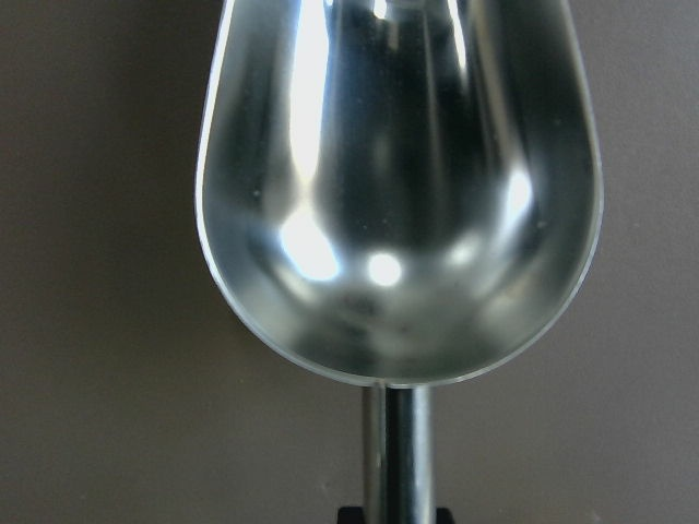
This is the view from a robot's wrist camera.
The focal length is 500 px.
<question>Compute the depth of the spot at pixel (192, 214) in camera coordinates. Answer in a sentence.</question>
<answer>In this image, the depth of the spot at pixel (192, 214) is roughly 174 millimeters.</answer>
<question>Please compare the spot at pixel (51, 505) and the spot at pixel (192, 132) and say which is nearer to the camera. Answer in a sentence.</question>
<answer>From the camera's viewpoint, the closer of the spot at pixel (51, 505) and the spot at pixel (192, 132) is the spot at pixel (192, 132).</answer>
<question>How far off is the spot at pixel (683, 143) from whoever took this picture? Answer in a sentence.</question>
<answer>The camera sees the spot at pixel (683, 143) at a depth of 173 millimeters.</answer>
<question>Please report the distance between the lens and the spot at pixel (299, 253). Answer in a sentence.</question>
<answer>From where the picture was taken, the spot at pixel (299, 253) is about 131 millimeters away.</answer>
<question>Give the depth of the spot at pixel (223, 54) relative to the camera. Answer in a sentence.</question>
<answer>The distance from the camera to the spot at pixel (223, 54) is 129 millimeters.</answer>
